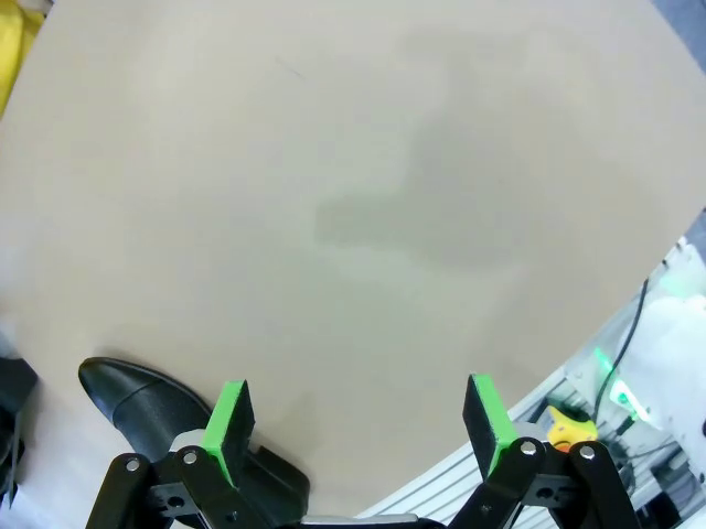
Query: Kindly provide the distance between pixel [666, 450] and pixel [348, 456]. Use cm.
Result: 53.1 centimeters
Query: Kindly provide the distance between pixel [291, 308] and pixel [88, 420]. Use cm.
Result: 33.8 centimeters
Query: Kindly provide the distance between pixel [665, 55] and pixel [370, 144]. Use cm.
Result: 25.8 centimeters
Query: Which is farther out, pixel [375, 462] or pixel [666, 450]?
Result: pixel [666, 450]
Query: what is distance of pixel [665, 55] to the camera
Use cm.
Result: 21.2 centimeters
